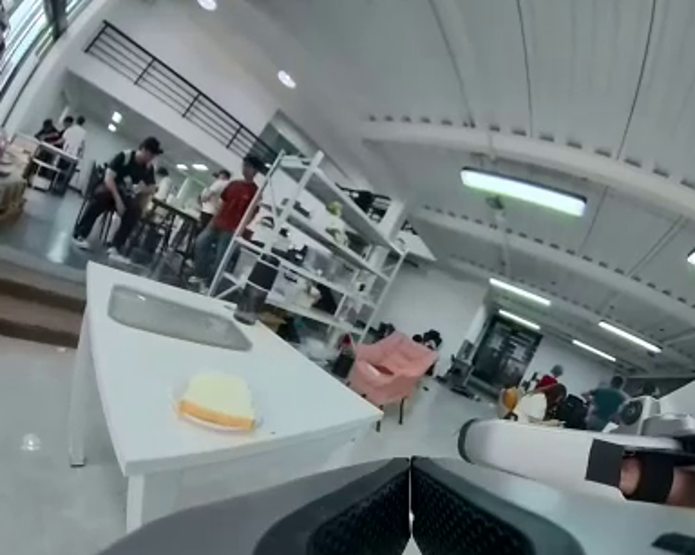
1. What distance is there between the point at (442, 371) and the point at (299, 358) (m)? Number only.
4.50
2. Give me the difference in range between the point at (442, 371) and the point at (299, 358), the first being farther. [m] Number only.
3.80
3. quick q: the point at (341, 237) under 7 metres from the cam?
yes
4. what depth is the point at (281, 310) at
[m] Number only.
2.90
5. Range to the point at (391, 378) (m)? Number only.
2.26
